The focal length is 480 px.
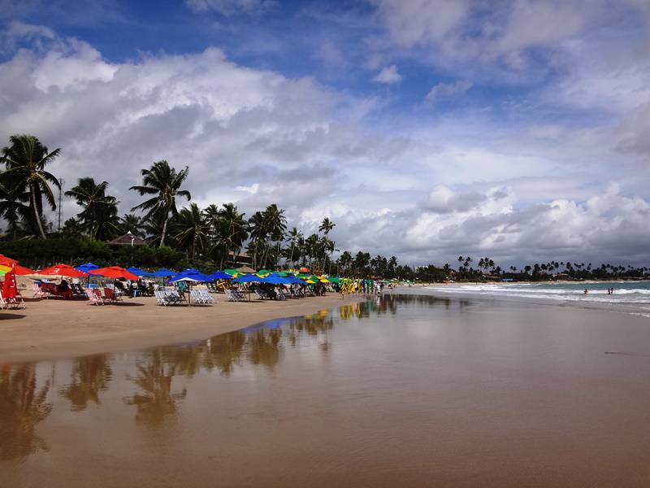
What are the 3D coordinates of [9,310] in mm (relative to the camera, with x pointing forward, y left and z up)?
(16781, 11108, -2330)

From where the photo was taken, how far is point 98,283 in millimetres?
31016

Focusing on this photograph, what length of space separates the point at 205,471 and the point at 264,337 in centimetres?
946

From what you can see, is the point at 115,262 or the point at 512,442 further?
the point at 115,262

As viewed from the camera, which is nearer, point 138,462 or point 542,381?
point 138,462

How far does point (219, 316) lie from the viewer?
19.6 metres

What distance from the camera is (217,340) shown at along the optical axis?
42.0ft

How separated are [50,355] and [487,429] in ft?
27.5

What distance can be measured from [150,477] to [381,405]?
3.30 meters

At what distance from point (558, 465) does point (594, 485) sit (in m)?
0.42

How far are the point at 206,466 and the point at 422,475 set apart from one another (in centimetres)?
193

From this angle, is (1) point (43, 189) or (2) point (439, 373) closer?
(2) point (439, 373)

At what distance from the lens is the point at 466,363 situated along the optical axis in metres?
9.70

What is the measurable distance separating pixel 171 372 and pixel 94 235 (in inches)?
1867

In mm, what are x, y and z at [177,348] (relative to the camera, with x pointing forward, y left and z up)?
(11070, 3423, -2424)

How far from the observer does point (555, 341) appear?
1338cm

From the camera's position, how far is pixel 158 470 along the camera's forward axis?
13.7 ft

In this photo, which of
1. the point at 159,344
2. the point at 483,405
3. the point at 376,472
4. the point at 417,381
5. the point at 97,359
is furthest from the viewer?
the point at 159,344

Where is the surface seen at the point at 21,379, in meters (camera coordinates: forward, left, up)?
(7.40, 4.71, -2.10)

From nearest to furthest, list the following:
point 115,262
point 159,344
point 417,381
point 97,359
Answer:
point 417,381 < point 97,359 < point 159,344 < point 115,262

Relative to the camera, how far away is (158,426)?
17.5 ft

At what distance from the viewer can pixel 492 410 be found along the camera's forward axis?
627cm

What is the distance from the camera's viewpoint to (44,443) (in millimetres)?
4695
